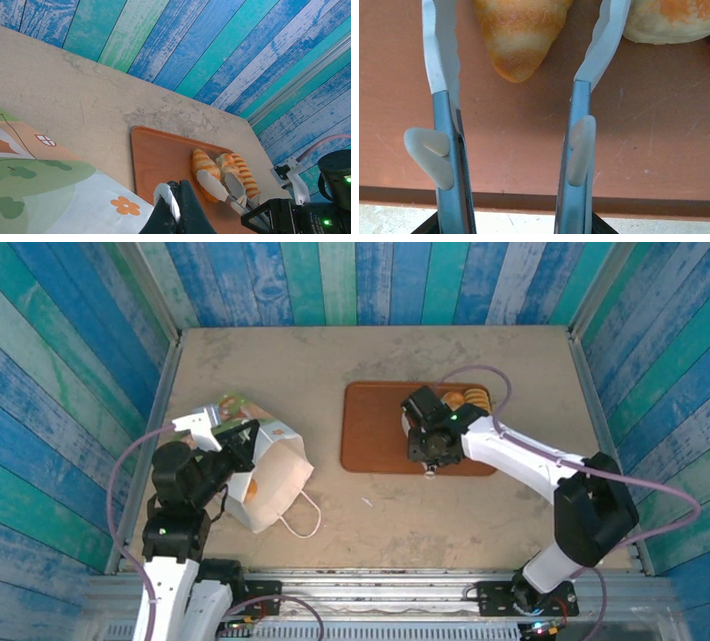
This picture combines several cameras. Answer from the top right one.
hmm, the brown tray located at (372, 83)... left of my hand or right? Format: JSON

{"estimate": "left"}

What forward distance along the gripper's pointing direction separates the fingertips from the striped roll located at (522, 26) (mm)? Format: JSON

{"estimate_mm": 76}

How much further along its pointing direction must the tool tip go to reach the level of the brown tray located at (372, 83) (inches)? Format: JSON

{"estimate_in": 4.1}

